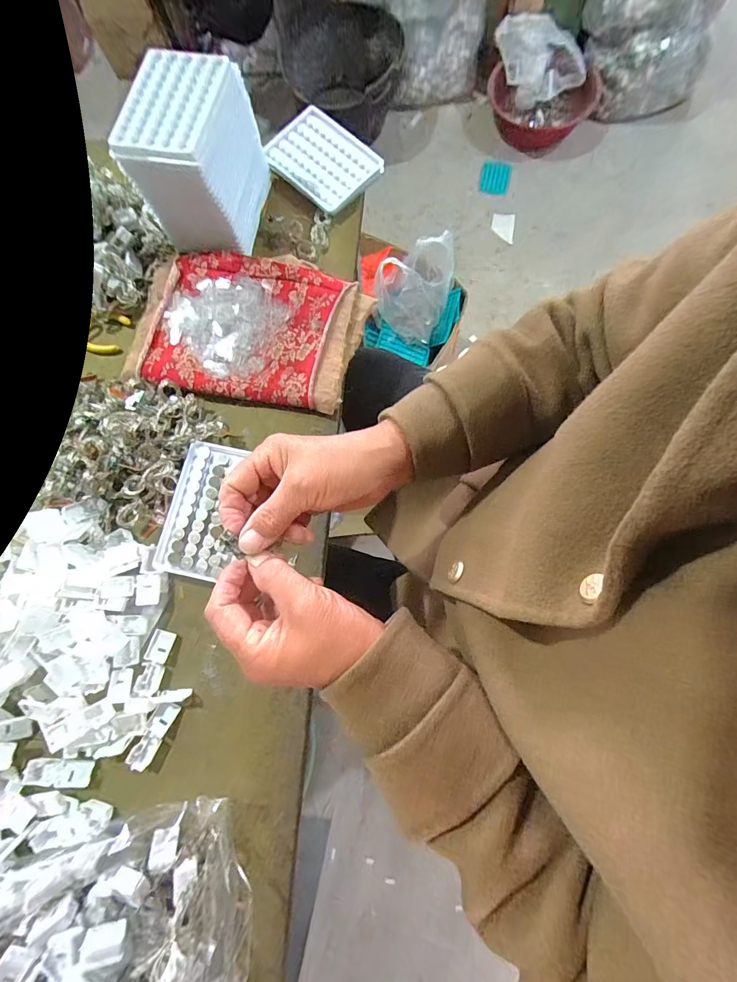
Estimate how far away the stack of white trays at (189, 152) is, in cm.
41.2
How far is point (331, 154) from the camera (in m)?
0.466
